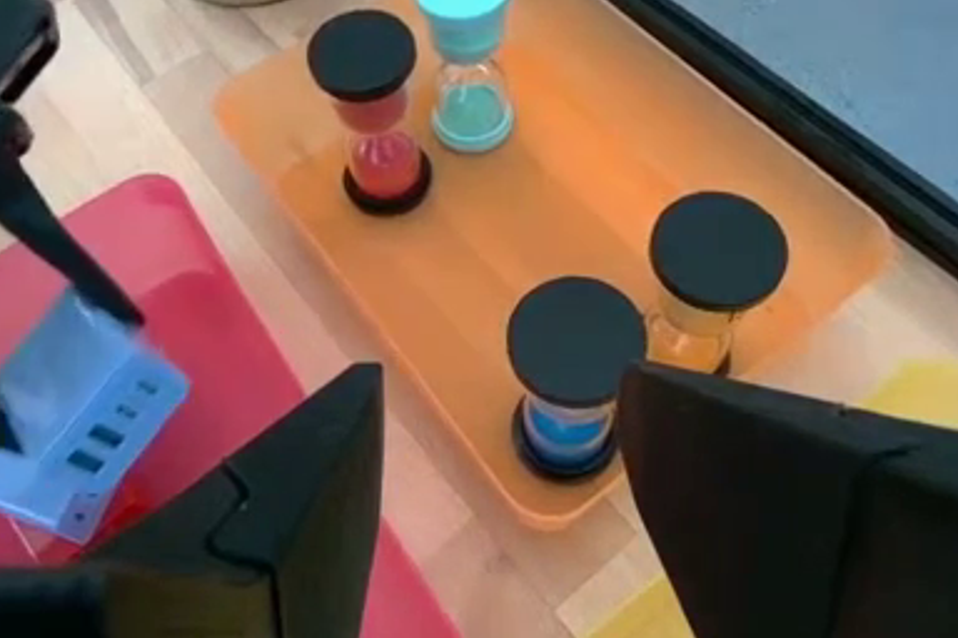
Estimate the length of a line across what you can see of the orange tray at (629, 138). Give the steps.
True size: about 21.9 cm
Edge pixels: (375, 323), (693, 70)
Size in the image = sqrt((693 - 375)^2 + (323 - 70)^2) = 406 px
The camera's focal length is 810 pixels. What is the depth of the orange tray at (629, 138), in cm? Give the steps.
Distance from the camera = focal length * true size / size in the image = 810 * 21.9 / 406 = 43.7 cm
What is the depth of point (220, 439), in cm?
36.9
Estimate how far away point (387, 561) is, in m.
0.335
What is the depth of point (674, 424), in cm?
8.7
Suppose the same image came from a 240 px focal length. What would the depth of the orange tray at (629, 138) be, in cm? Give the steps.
Distance from the camera = focal length * true size / size in the image = 240 * 21.9 / 406 = 12.9 cm
